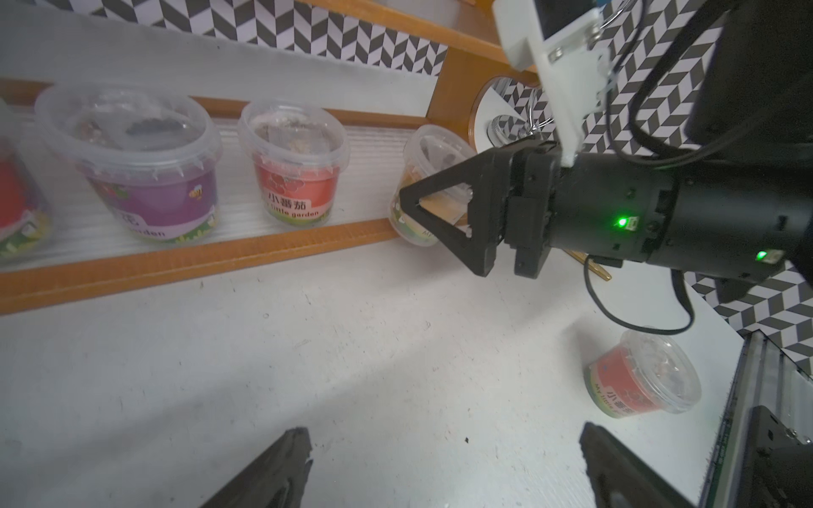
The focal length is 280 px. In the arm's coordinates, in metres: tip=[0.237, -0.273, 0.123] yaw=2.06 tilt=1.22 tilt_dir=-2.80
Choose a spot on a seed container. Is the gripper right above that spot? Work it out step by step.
Seed container: pixel (435, 149)
Going straight down, the gripper lands at: (367, 482)
Error right in the image ≈ 0.005 m
Error up in the image ≈ 0.192 m
Image right, in the arm's axes = (cos(yaw), sin(yaw)) = (cos(2.06), sin(2.06)) = (-0.470, 0.883)
Image up, in the arm's axes = (-sin(yaw), cos(yaw)) = (-0.883, -0.470)
Move = error right × image right + error up × image up = 0.005 × (-0.470, 0.883) + 0.192 × (-0.883, -0.470) = (-0.172, -0.086) m
Target = tip + move = (0.237, -0.273) + (-0.172, -0.086) = (0.065, -0.359) m
Distance to move = √((-0.172)² + (-0.086)²) = 0.192 m
Lined up (within 0.02 m)? 0.192 ≥ 0.02, so no
